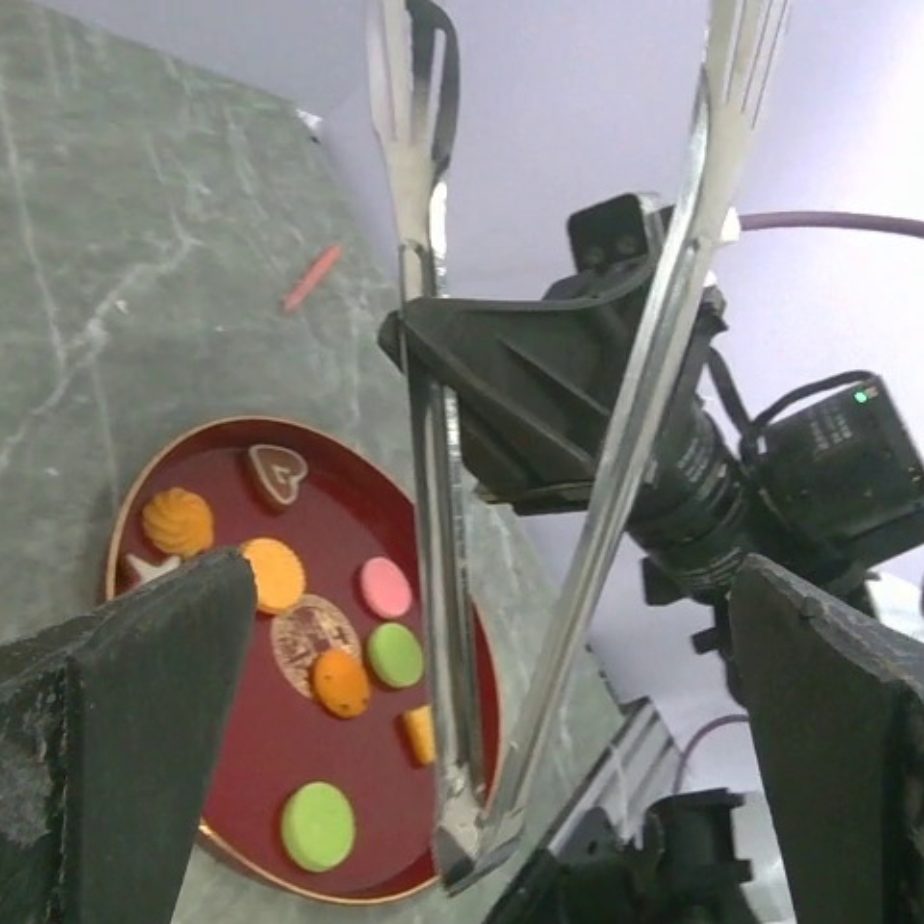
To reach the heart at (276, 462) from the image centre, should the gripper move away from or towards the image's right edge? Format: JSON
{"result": "away from"}
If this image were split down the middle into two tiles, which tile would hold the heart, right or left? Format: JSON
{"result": "left"}
